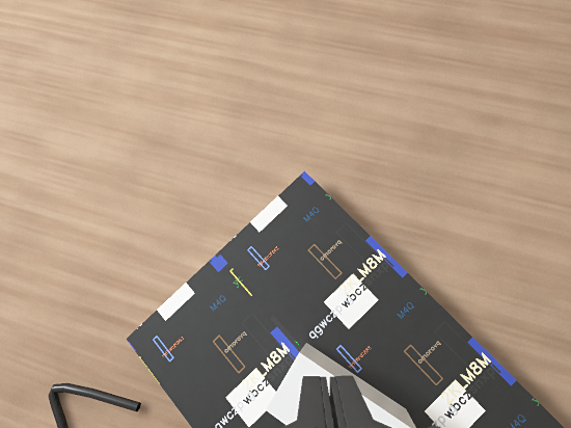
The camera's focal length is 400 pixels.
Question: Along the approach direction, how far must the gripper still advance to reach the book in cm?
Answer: 8.2 centimeters

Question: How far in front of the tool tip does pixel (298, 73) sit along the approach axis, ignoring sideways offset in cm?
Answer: 13.7 centimeters

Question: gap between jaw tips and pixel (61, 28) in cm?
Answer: 30.6 centimeters

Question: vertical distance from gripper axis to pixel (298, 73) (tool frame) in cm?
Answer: 14.1 centimeters up

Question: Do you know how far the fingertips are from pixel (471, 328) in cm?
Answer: 12.0 centimeters

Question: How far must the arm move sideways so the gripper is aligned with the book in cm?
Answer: 1.4 centimeters right

